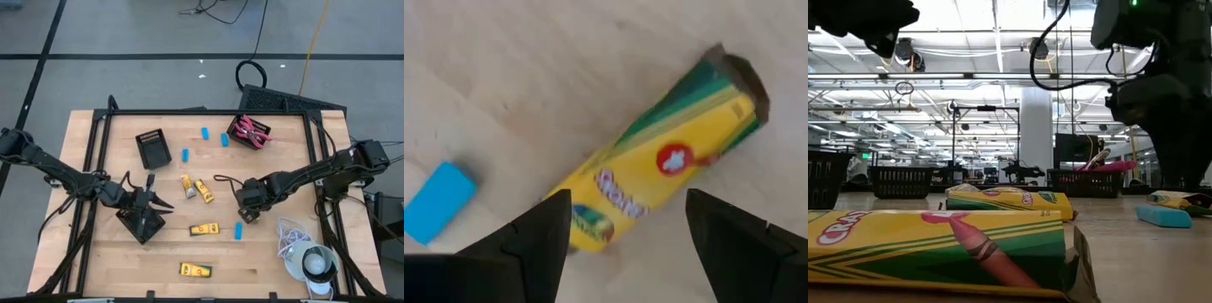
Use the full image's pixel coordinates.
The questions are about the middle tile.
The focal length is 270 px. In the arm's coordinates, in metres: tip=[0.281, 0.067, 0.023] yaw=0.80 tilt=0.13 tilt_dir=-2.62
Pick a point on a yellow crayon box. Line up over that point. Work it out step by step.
Yellow crayon box: at (669, 164)
Where the gripper would land: (629, 190)
Gap right in the picture ~ 0.015 m
Gap up in the picture ~ 0.012 m
Picture right, in the arm's axes = (cos(yaw), sin(yaw)) = (cos(0.80), sin(0.80)) = (0.697, 0.717)
Picture up, in the arm's axes = (-sin(yaw), cos(yaw)) = (-0.717, 0.697)
Move = gap right * picture right + gap up * picture up = 0.015 * (0.697, 0.717) + 0.012 * (-0.717, 0.697) = (0.002, 0.019) m
Goal = tip + move = (0.281, 0.067) + (0.002, 0.019) = (0.283, 0.086) m
Length of the move = sqrt(0.002**2 + 0.019**2) = 0.019 m
Lined up before moving (within 0.02 m)? 0.019 < 0.02, so yes
